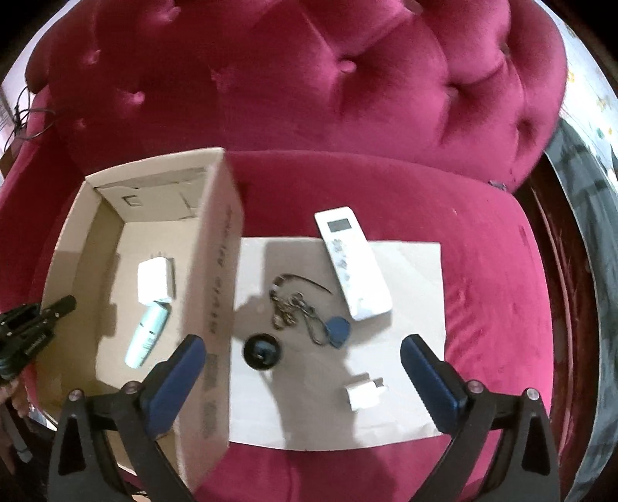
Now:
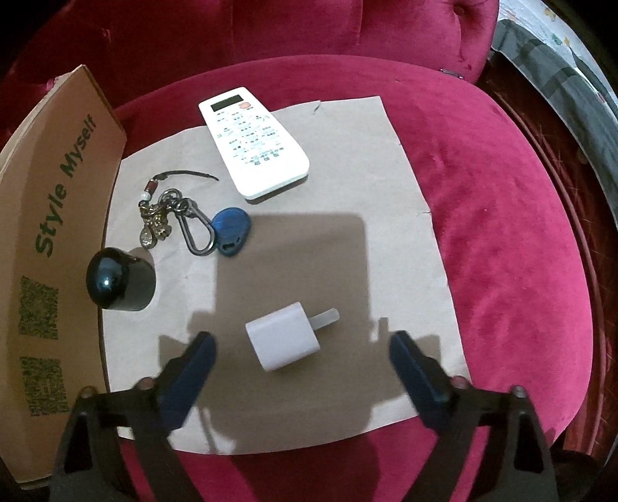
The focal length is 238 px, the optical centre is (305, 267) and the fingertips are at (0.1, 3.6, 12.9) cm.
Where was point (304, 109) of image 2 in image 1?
[390, 247]
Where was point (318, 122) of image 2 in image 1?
[398, 260]
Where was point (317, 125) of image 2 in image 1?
[397, 262]
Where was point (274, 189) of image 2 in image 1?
[370, 317]
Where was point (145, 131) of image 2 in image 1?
[262, 214]
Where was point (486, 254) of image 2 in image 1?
[472, 359]
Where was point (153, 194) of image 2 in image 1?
[281, 288]
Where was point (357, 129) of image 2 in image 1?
[420, 273]
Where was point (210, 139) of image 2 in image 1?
[325, 256]
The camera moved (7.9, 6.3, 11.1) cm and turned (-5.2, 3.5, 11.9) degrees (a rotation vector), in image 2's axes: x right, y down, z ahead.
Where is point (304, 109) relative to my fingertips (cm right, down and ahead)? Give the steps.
In image 1: (390, 247)
Lens distortion: too large to triangulate
Estimated depth ≈ 16.7 cm
Right of the camera ≈ -0.1 cm
Down from the camera ≈ -13.1 cm
From the fingertips = (right, down, depth) - fingertips = (-0.1, -13.1, 16.7) - (0.1, 3.6, 12.9) = (-0.2, -16.7, 3.8) cm
If I closed now, would that point be between the fingertips? no
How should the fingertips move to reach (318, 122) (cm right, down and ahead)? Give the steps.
In image 1: (398, 260)
Lens distortion: too large to triangulate
Estimated depth ≈ 16.4 cm
Right of the camera ≈ 1.0 cm
Down from the camera ≈ -11.5 cm
From the fingertips = (right, down, depth) - fingertips = (1.0, -11.5, 16.4) - (0.1, 3.6, 12.9) = (0.9, -15.1, 3.5) cm
If I closed now, would that point be between the fingertips? no
